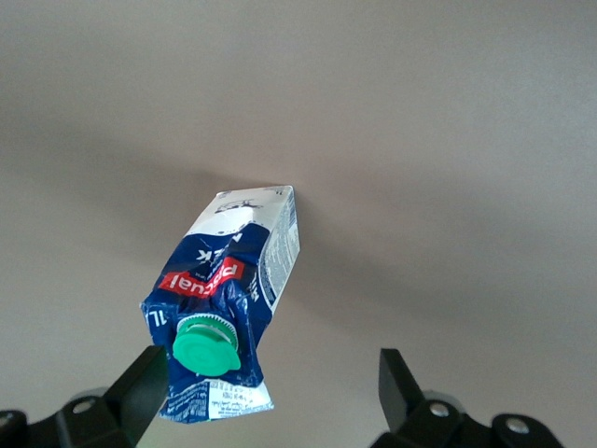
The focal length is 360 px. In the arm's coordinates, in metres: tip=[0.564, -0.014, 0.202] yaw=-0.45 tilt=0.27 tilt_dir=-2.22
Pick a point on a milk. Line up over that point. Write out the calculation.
Milk: at (229, 293)
Going straight down, the gripper lands at: (297, 212)
Error right in the picture ≈ -0.026 m
Error up in the picture ≈ 0.019 m (measured parallel to the ground, though from here the point appears below the landing spot)
Picture right, in the arm's axes = (cos(yaw), sin(yaw)) = (cos(-0.45), sin(-0.45)) = (0.900, -0.435)
Picture up, in the arm's axes = (-sin(yaw), cos(yaw)) = (0.435, 0.900)
Move = error right · picture right + error up · picture up = -0.026 · (0.900, -0.435) + 0.019 · (0.435, 0.900) = (-0.015, 0.028) m
Target = tip + move = (0.564, -0.014) + (-0.015, 0.028) = (0.549, 0.014) m
Length of the move = √((-0.015)² + 0.028²) = 0.032 m
Lined up before moving (within 0.02 m)? 0.032 ≥ 0.02, so no
